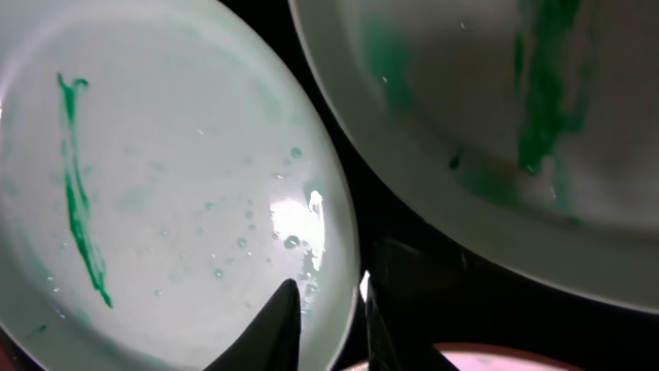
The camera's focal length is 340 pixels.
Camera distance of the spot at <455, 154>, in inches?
4.0 inches.
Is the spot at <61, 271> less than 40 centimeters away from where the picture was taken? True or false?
True.
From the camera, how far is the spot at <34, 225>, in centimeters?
Close to 15.4 centimeters.
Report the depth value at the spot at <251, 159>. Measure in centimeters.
11.9 centimeters, roughly.
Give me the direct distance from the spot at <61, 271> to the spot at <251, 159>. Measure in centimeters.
My estimate is 12.1 centimeters.
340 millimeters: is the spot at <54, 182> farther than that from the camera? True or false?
False.
